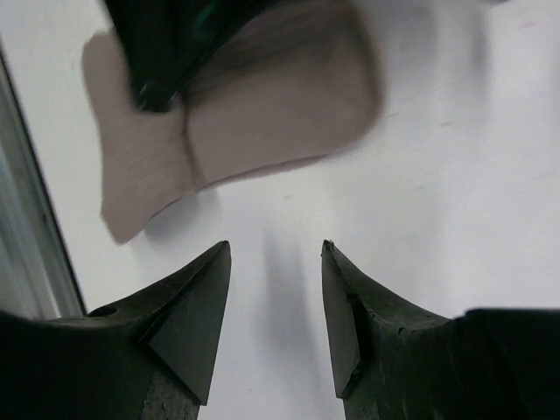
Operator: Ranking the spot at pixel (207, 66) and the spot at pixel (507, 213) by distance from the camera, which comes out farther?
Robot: the spot at pixel (507, 213)
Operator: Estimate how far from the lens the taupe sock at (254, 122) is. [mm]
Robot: ~198 mm
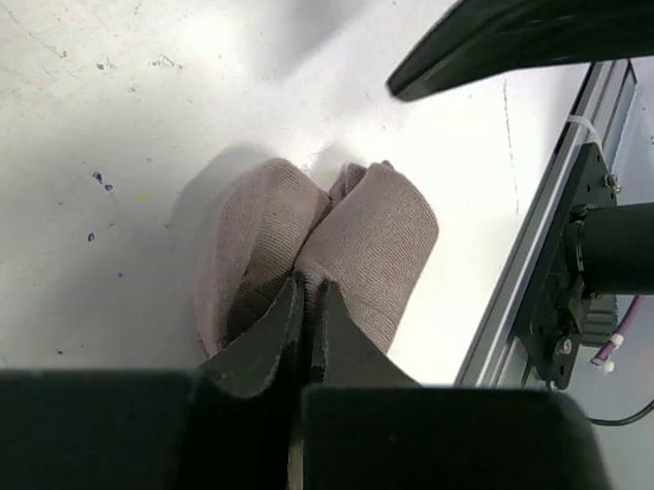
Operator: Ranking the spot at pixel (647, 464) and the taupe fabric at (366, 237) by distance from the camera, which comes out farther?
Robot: the spot at pixel (647, 464)
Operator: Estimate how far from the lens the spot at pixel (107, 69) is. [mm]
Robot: ~133 mm
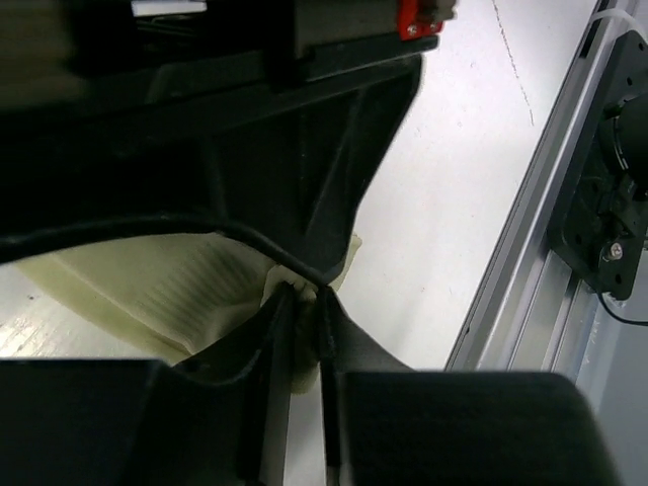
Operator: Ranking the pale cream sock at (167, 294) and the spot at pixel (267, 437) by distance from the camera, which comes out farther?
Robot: the pale cream sock at (167, 294)
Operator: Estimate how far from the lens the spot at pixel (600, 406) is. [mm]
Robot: ~218 mm
